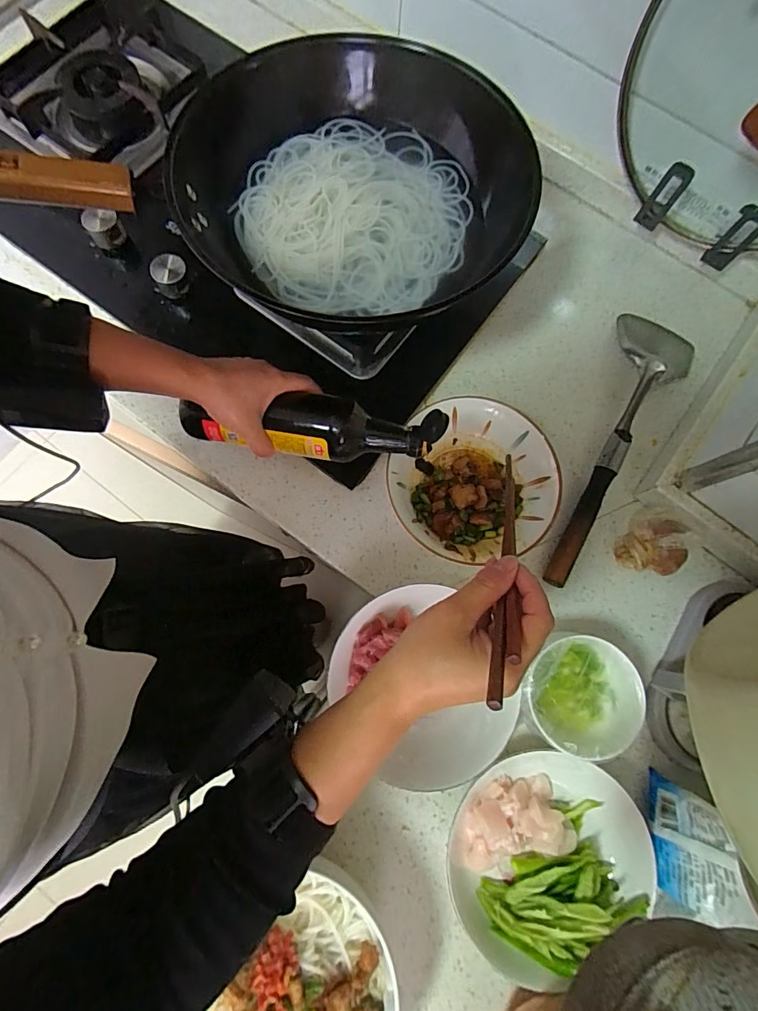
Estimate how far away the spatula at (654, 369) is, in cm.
49.8
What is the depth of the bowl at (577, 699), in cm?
42.7
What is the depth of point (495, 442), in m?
0.449
